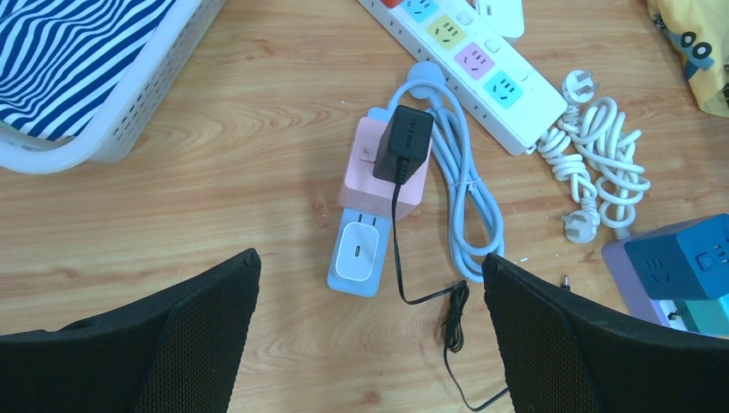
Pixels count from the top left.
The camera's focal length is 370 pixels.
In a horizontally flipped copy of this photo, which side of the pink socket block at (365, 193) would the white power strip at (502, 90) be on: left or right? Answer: left
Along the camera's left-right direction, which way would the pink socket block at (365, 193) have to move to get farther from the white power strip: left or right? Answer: left
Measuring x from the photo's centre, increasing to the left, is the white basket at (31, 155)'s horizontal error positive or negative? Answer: positive
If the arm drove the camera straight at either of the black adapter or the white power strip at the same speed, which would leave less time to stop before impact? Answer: the black adapter
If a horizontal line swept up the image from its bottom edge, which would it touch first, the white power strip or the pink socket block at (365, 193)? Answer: the pink socket block
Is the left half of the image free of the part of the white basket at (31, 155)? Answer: no
